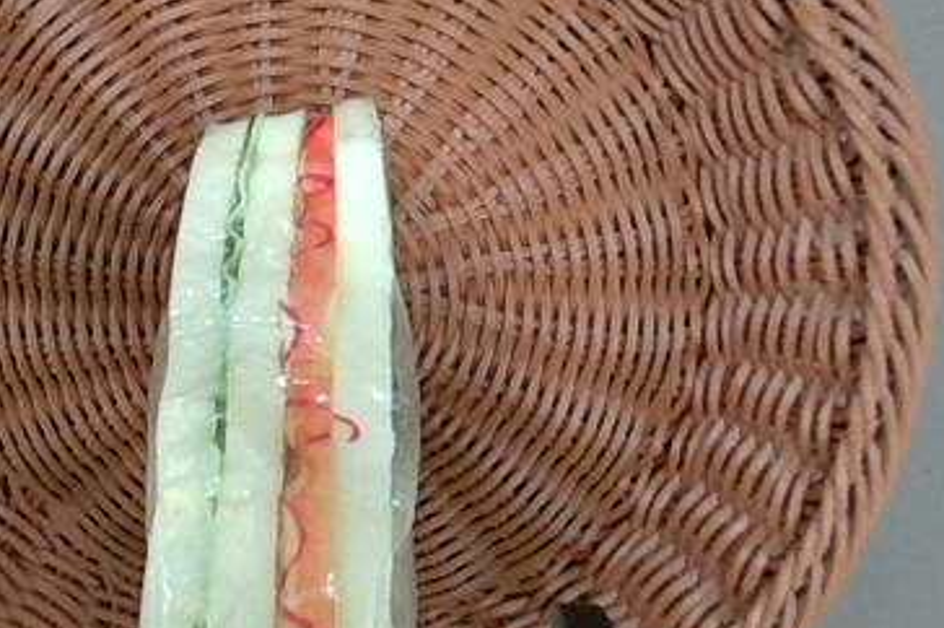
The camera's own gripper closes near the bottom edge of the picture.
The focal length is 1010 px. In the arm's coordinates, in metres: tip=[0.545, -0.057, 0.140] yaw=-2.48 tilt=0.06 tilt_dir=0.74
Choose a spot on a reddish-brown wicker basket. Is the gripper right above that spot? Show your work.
Reddish-brown wicker basket: at (667, 180)
Where the gripper would land: (279, 548)
Offset right in the image ~ 0.094 m
Offset up in the image ~ 0.064 m
Image right, in the arm's axes = (cos(yaw), sin(yaw)) = (cos(-2.48), sin(-2.48)) = (-0.789, -0.614)
Image up, in the arm's axes = (-sin(yaw), cos(yaw)) = (0.614, -0.789)
Move = offset right * image right + offset up * image up = 0.094 * (-0.789, -0.614) + 0.064 * (0.614, -0.789) = (-0.035, -0.108) m
New position = tip + move = (0.545, -0.057) + (-0.035, -0.108) = (0.510, -0.165) m
Distance to move = sqrt((-0.035)**2 + (-0.108)**2) = 0.114 m
Lined up (within 0.02 m)? 0.114 >= 0.02, so no
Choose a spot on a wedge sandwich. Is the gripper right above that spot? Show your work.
Wedge sandwich: at (281, 442)
Where the gripper would land: (279, 548)
Offset right in the image ~ -0.001 m
Offset up in the image ~ 0.016 m
Image right, in the arm's axes = (cos(yaw), sin(yaw)) = (cos(-2.48), sin(-2.48)) = (-0.789, -0.614)
Image up, in the arm's axes = (-sin(yaw), cos(yaw)) = (0.614, -0.789)
Move = offset right * image right + offset up * image up = -0.001 * (-0.789, -0.614) + 0.016 * (0.614, -0.789) = (0.011, -0.012) m
New position = tip + move = (0.545, -0.057) + (0.011, -0.012) = (0.556, -0.069) m
Distance to move = sqrt(0.011**2 + (-0.012)**2) = 0.016 m
Lined up (within 0.02 m)? 0.016 < 0.02, so yes
